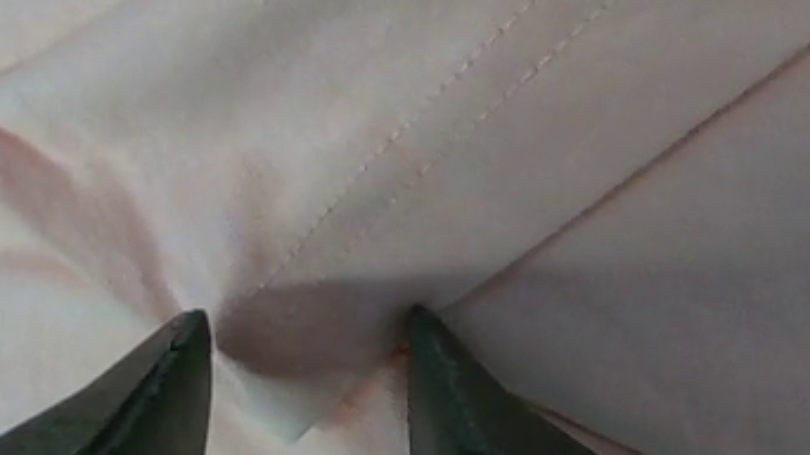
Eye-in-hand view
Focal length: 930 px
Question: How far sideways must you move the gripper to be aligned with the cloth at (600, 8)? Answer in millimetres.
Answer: 39mm to the right.

